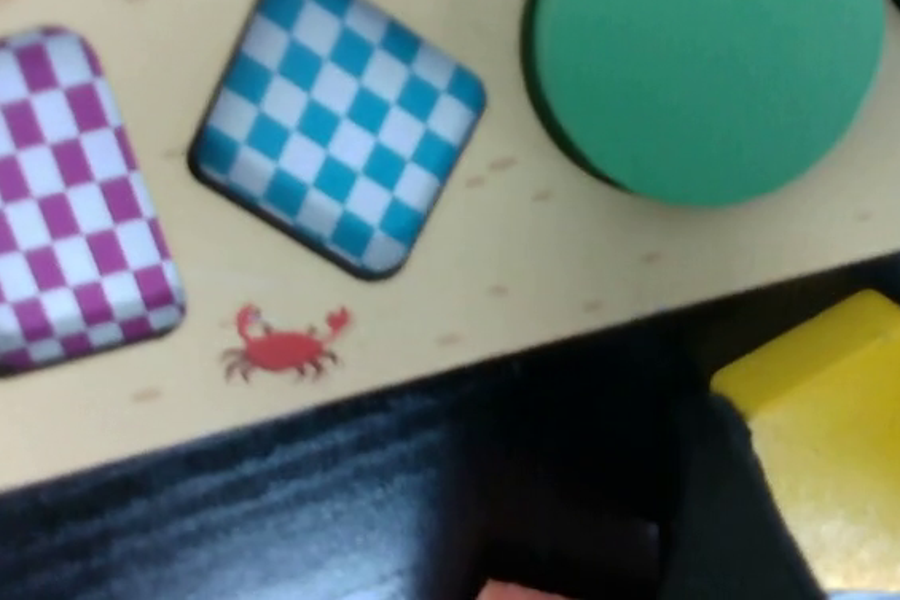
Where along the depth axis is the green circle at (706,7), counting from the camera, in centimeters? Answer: 10.3
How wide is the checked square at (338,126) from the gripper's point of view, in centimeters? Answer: 2.7
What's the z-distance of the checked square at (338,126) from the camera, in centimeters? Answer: 10.9
